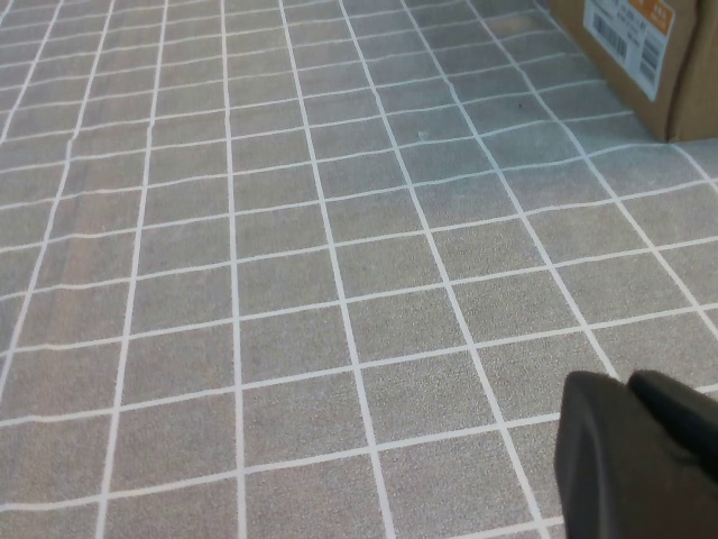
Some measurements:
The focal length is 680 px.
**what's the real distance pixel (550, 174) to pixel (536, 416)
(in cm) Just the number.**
15.9

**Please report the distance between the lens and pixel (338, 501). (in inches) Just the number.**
9.4

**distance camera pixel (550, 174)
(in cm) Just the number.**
36.7

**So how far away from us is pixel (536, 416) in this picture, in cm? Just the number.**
25.7

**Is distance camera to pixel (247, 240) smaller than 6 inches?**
No

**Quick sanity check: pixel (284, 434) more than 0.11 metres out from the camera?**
Yes

